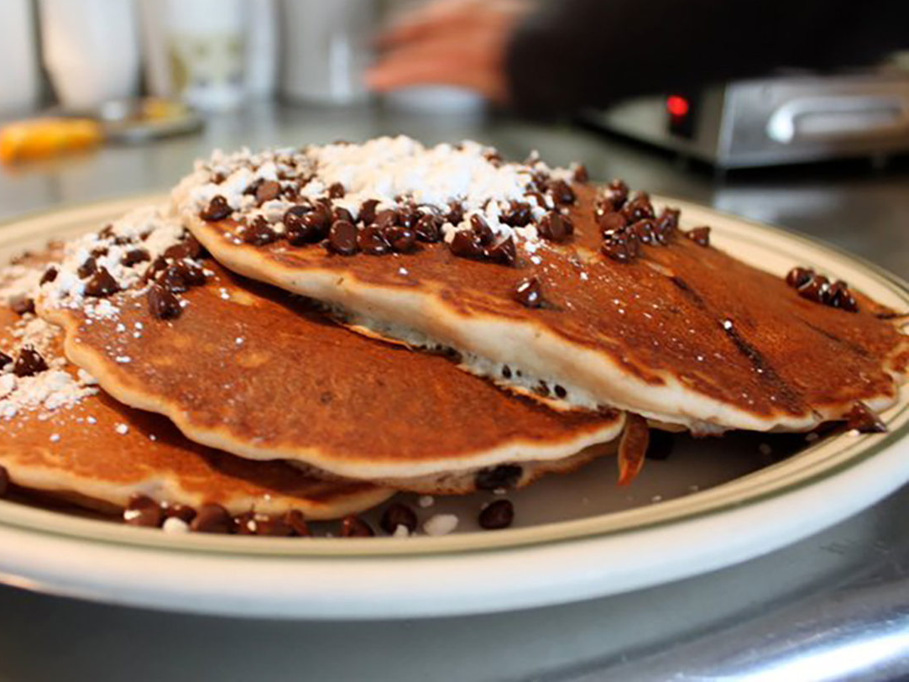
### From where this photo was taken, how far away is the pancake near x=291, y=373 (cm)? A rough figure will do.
34 cm

